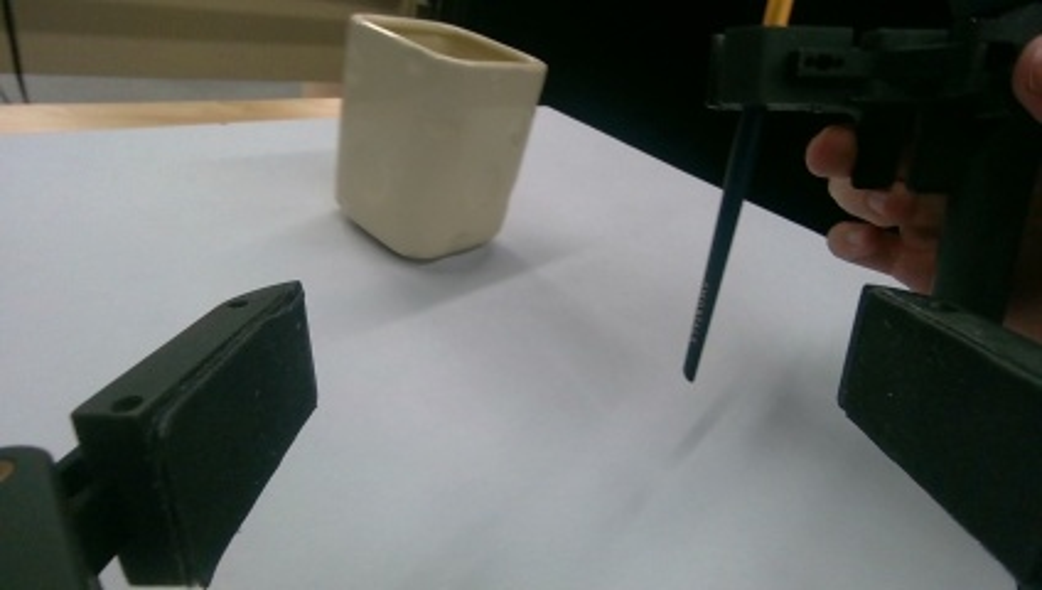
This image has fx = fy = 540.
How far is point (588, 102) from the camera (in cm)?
84.4
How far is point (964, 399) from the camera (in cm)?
7.1
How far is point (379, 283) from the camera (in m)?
0.271
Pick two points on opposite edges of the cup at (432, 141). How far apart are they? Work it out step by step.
Real size ≈ 9.6 cm
Opposite edges: (341, 116), (519, 165)
Size in the image = √((519 − 341)² + (165 − 116)²) = 185 px
